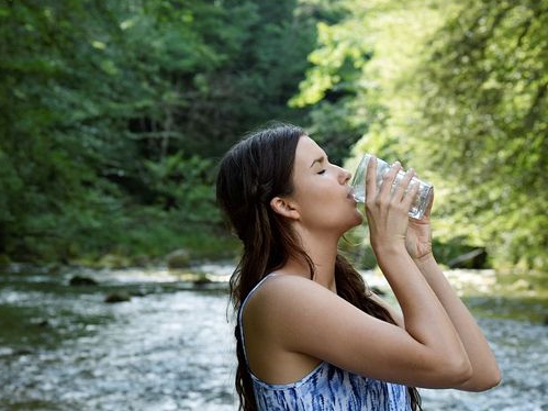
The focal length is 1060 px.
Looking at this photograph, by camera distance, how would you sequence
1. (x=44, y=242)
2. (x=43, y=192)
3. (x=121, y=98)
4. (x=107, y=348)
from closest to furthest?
(x=107, y=348)
(x=43, y=192)
(x=121, y=98)
(x=44, y=242)

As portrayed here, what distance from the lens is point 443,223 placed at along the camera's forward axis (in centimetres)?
1917

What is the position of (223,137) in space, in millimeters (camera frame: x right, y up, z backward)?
(-1831, 2446, -38520)

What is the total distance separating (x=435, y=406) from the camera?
24.5ft

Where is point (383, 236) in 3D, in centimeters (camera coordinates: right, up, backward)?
(23, -7, -222)

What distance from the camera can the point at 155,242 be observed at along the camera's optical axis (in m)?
28.0

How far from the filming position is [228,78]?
38.0 metres

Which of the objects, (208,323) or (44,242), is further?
(44,242)

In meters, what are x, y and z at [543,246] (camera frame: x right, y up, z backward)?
(4.96, -0.76, -19.59)

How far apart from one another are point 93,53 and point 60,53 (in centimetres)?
60

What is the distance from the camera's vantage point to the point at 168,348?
34.4 feet

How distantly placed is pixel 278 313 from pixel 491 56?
1659 cm

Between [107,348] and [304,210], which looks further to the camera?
[107,348]

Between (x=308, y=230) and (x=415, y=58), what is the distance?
53.7 ft

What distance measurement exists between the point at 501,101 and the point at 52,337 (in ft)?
31.5

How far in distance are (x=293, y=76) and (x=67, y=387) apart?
105 ft

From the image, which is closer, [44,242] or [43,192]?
[43,192]

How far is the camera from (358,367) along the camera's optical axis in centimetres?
213

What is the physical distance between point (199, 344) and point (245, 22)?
1097 inches

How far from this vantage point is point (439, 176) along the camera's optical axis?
1823 cm

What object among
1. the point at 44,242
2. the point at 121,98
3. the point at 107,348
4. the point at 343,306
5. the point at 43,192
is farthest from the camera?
the point at 44,242

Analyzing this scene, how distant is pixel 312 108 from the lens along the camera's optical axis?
39.7 meters

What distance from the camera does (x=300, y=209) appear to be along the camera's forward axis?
7.61 ft
